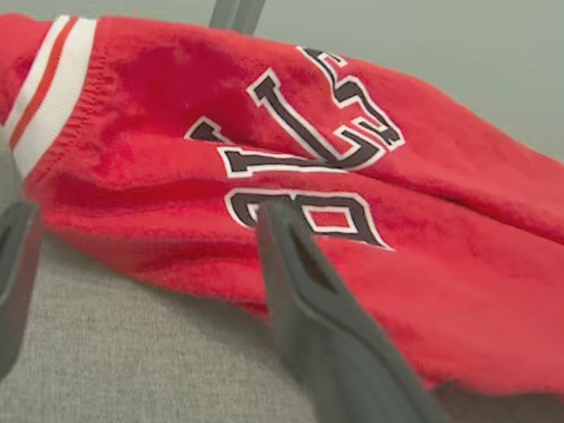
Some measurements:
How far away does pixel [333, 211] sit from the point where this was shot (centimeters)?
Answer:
Around 23.7 cm.
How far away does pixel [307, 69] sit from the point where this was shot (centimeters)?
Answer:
Around 22.5 cm.
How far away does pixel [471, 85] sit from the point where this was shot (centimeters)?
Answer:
Around 89.7 cm.
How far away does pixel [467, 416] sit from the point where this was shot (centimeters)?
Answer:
Around 22.3 cm.
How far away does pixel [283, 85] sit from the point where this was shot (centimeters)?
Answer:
Around 21.8 cm.
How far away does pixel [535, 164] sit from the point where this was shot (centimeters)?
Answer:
Around 33.3 cm.
